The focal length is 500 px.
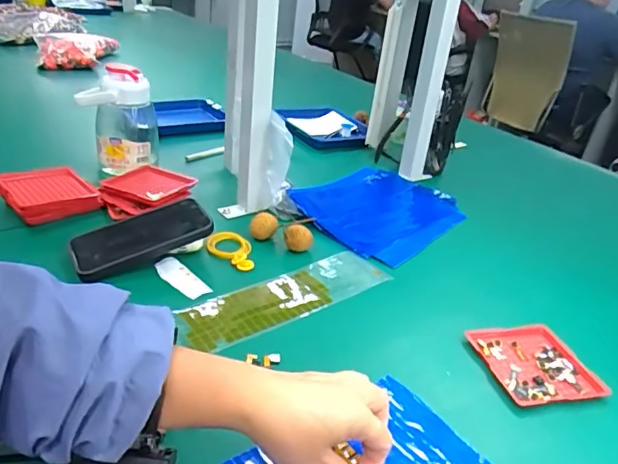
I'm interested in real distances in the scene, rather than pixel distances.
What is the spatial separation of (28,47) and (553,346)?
58.60 inches

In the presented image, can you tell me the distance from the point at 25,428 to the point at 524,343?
18.13 inches

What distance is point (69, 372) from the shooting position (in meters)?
0.278

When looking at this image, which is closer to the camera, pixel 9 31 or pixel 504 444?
pixel 504 444

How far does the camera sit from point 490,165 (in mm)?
1050

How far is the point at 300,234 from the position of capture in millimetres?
641

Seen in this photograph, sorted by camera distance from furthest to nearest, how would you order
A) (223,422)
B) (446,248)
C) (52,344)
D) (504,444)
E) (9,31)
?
1. (9,31)
2. (446,248)
3. (504,444)
4. (223,422)
5. (52,344)

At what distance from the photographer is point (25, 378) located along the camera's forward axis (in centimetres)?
27.3

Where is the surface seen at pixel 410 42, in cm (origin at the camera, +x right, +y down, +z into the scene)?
(18.3, -34.4, 91.0)

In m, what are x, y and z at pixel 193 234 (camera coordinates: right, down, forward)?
(-0.134, 0.002, 0.579)

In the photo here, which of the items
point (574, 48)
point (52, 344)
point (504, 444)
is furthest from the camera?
point (574, 48)

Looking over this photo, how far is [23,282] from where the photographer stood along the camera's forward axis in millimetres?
295

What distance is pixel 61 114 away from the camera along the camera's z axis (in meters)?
1.322

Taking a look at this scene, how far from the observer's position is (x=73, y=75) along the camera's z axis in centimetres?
123.1

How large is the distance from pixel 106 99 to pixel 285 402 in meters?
0.567

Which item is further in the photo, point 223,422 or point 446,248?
point 446,248

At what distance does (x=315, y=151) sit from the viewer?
94.8 centimetres

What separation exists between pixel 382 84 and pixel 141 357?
0.773 m

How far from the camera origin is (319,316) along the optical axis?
0.543m

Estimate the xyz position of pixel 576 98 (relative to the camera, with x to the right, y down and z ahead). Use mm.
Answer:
(1343, -672, 2557)

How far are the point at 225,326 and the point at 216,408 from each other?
0.208 meters

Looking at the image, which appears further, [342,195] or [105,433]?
[342,195]

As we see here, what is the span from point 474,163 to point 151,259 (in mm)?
719
